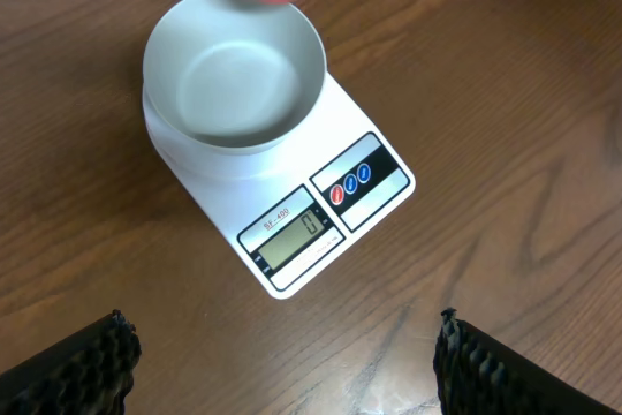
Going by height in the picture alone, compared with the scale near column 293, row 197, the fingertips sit lower.
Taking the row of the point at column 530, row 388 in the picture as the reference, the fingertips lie above it.
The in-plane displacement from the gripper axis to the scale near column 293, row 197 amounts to 3 millimetres right and 50 millimetres down.
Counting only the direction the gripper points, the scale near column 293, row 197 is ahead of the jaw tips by 197 millimetres.
